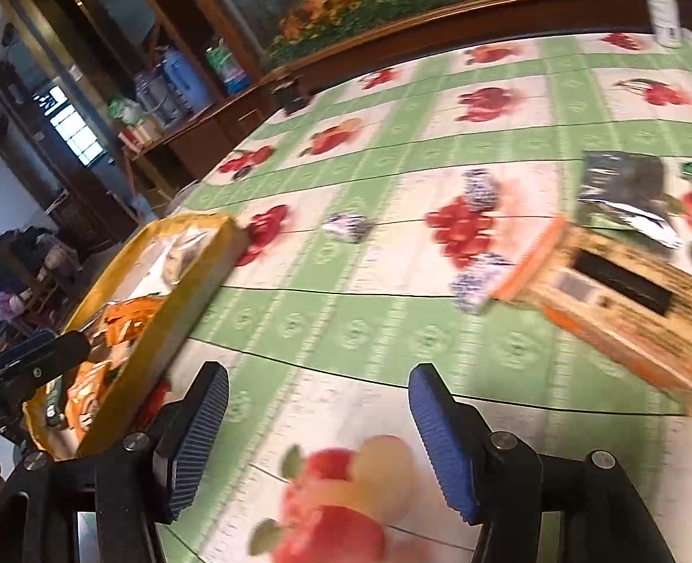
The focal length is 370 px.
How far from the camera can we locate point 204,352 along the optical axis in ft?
0.900

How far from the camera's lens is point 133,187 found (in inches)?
84.10

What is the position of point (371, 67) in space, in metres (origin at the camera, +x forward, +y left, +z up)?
(1.180, -0.105, 0.777)

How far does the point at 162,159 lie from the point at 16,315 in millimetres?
2076

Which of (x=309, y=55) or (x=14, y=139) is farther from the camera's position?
(x=14, y=139)

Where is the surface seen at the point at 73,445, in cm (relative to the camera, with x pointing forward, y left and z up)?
(25.7, 26.0, -16.3)

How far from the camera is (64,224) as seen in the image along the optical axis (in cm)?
342.1

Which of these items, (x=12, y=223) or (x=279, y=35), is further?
(x=12, y=223)

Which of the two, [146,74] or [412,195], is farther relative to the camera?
[146,74]

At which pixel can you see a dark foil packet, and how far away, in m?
[624,188], 0.163 m

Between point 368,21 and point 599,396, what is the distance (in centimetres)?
136.1

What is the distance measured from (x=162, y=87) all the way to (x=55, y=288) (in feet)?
7.566

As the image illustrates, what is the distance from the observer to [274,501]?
0.165 meters

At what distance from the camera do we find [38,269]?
2388 mm

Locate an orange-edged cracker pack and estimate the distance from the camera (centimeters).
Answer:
[621, 305], 13.2 centimeters

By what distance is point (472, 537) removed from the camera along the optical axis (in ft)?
0.384

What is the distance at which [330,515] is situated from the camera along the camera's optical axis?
14.9 centimetres

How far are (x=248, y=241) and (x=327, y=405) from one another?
0.690 feet

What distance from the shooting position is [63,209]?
329.3 centimetres
